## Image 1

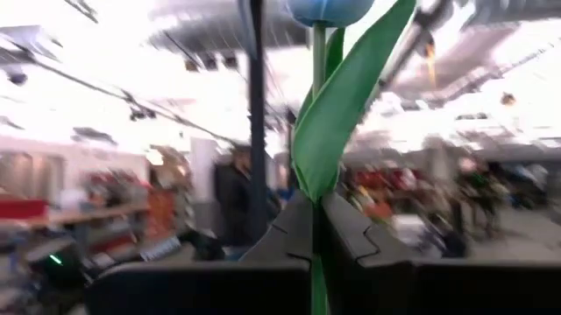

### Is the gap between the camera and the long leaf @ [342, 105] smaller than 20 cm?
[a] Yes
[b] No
a

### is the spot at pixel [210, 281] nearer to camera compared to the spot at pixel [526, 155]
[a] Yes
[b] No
a

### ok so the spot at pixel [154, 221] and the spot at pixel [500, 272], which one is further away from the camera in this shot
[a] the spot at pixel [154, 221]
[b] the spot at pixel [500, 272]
a

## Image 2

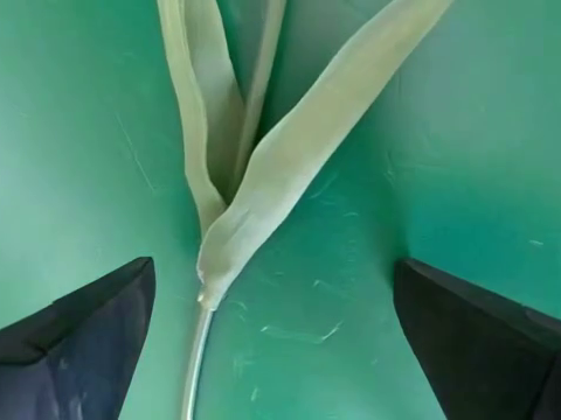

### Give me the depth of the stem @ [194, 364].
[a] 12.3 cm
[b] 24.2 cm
a

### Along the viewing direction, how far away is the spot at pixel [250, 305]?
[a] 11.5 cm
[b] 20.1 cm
a

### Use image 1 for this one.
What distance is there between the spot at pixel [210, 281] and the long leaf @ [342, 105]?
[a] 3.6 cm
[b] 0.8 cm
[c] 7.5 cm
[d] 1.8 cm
c

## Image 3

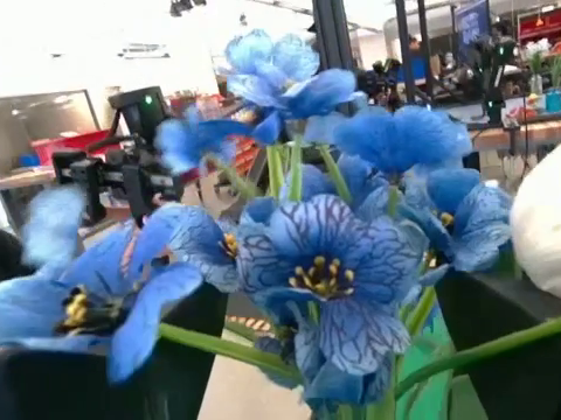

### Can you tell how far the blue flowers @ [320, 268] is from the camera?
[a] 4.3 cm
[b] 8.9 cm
b

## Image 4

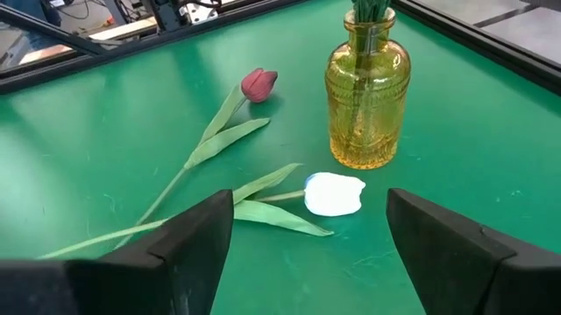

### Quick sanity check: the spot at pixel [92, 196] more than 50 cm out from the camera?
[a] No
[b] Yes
a

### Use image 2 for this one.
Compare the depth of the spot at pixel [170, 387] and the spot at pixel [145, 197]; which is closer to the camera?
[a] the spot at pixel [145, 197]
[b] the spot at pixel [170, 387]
a

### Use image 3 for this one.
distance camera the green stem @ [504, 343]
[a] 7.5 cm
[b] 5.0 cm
a

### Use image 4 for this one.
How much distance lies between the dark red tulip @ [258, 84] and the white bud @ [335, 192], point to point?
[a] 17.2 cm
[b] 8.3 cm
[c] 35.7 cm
a

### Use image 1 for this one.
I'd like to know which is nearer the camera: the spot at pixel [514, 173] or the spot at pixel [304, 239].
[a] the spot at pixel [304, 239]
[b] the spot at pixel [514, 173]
a

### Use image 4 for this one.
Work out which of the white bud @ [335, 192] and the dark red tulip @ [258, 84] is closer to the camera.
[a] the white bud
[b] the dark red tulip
a

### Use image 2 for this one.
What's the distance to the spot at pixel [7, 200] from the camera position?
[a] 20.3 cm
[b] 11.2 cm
b

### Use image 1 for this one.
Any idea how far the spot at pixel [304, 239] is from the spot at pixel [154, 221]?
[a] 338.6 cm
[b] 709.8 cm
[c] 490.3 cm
c

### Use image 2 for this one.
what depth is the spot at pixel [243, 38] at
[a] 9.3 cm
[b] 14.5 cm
a

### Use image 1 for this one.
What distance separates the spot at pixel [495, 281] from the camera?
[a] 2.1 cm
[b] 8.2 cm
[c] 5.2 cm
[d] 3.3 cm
d

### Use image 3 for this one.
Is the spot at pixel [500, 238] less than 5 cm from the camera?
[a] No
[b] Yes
a

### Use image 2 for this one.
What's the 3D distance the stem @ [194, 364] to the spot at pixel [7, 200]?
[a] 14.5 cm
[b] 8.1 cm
b

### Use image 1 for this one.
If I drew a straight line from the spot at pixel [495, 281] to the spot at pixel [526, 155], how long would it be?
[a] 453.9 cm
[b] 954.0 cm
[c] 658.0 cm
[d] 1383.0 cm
c

